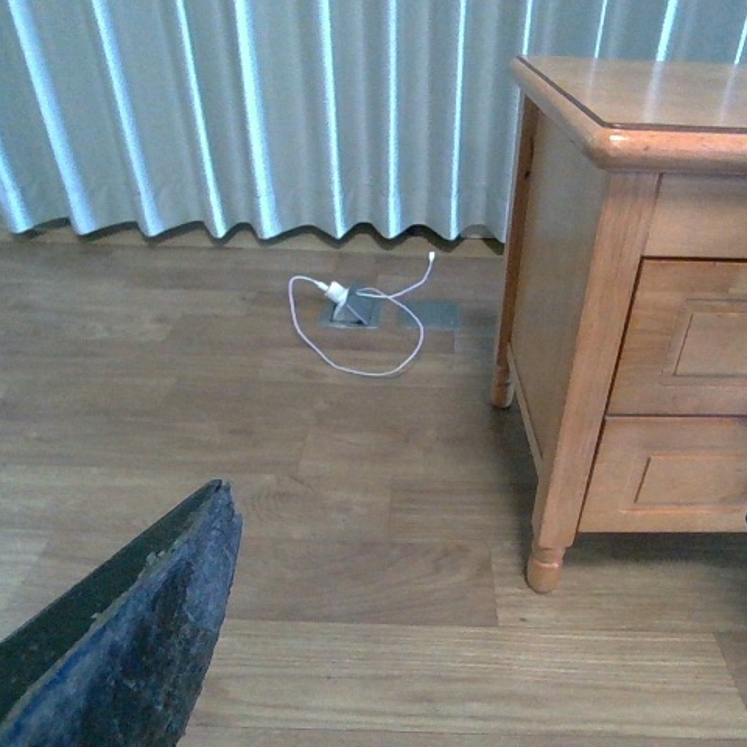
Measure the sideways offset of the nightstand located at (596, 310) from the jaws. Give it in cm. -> 12.1 cm to the right
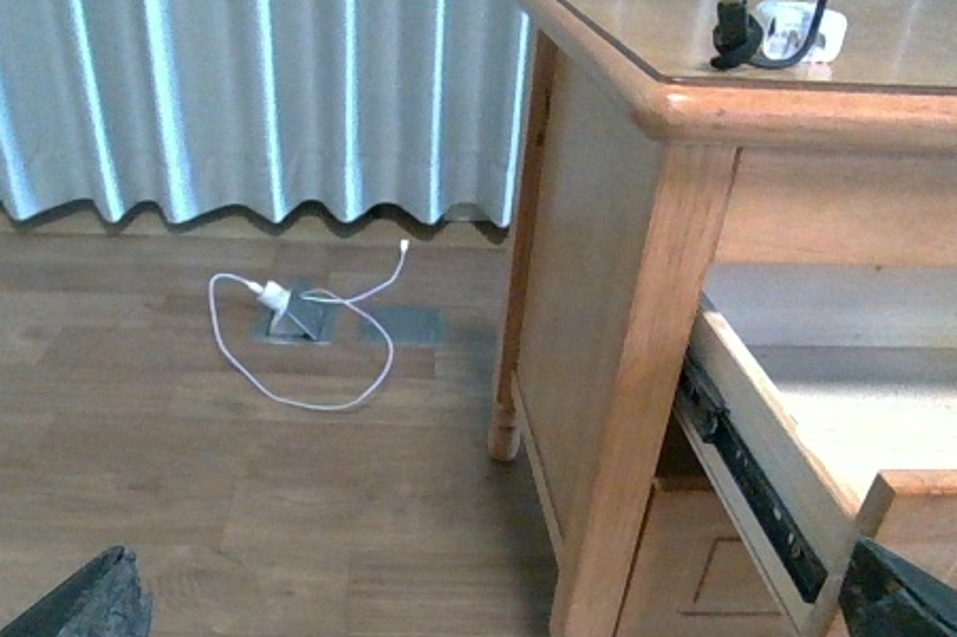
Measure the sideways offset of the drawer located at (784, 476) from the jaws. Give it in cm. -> 16.8 cm to the right
